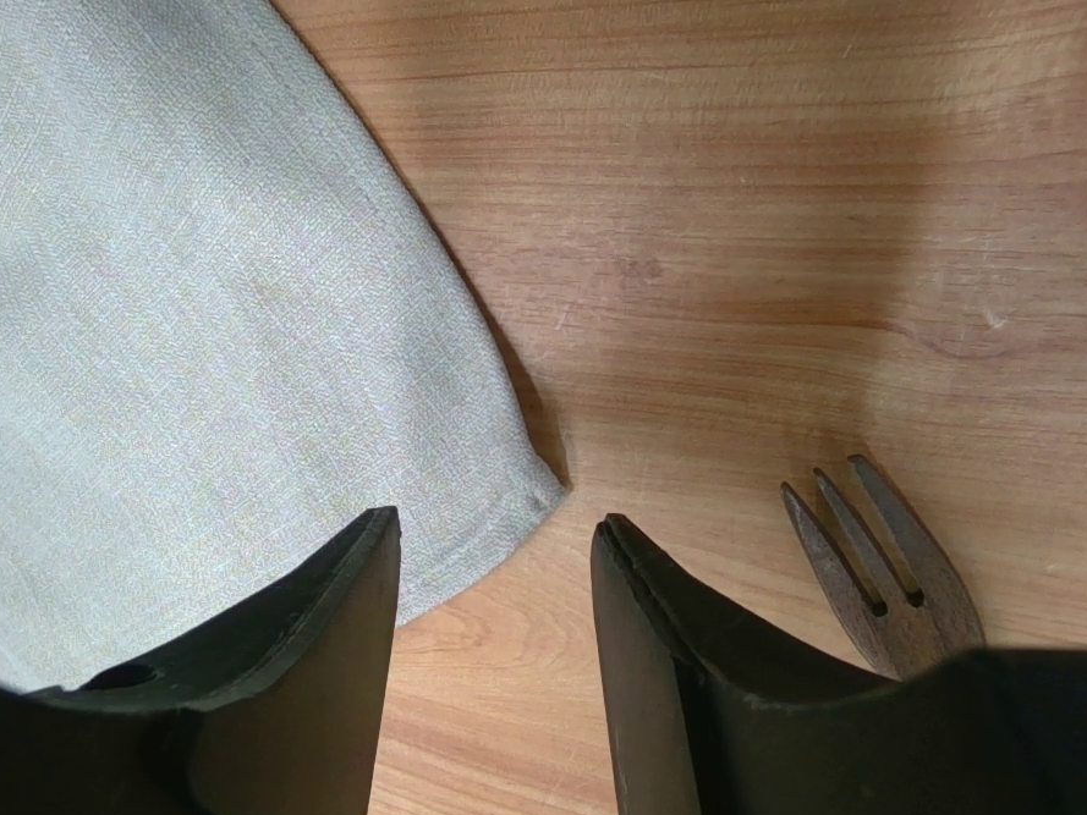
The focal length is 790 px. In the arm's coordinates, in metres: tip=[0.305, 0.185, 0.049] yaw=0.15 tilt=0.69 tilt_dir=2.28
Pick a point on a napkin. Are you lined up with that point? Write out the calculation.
Napkin: at (127, 368)
Where the gripper would land, going straight down: (555, 468)
Error right in the image ≈ -0.131 m
Error up in the image ≈ 0.013 m
Image right, in the arm's axes = (cos(yaw), sin(yaw)) = (cos(0.15), sin(0.15)) = (0.989, 0.149)
Image up, in the arm's axes = (-sin(yaw), cos(yaw)) = (-0.149, 0.989)
Move = error right * image right + error up * image up = -0.131 * (0.989, 0.149) + 0.013 * (-0.149, 0.989) = (-0.131, -0.007) m
Target = tip + move = (0.305, 0.185) + (-0.131, -0.007) = (0.174, 0.178) m
Length of the move = sqrt((-0.131)^2 + (-0.007)^2) = 0.131 m
Lined up (within 0.02 m)? 0.131 >= 0.02, so no
